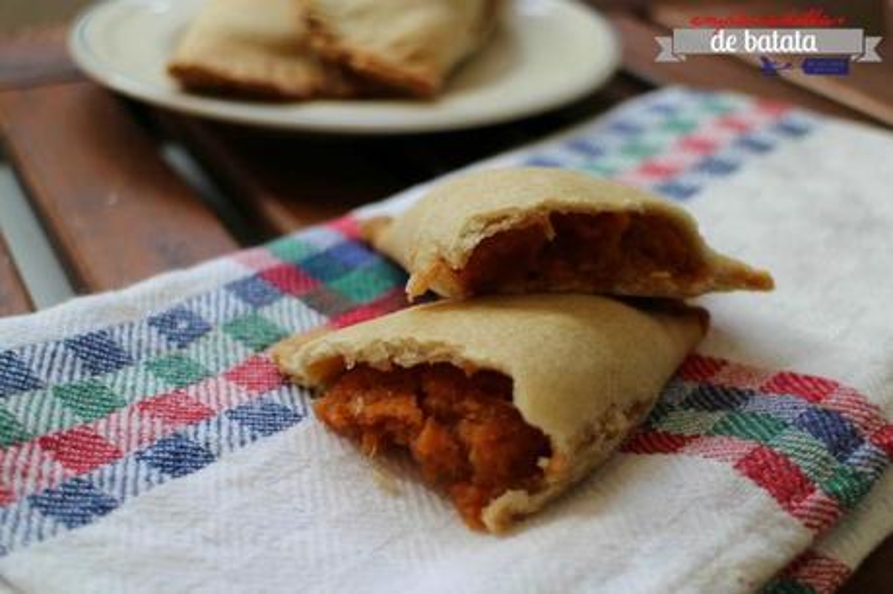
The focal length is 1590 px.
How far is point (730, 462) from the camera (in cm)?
37.3
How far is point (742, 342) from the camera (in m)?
0.418
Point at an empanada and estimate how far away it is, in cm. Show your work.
Pixel: (496, 389)
Edges: (317, 400), (674, 369)
Size in the image = sqrt((674 - 317)**2 + (400 - 369)**2) = 358 px
True size ~ 8.5 cm
Depth = focal length * true size / size in the image = 1590 * 8.5 / 358 = 37.8 cm
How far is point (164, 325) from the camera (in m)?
0.412
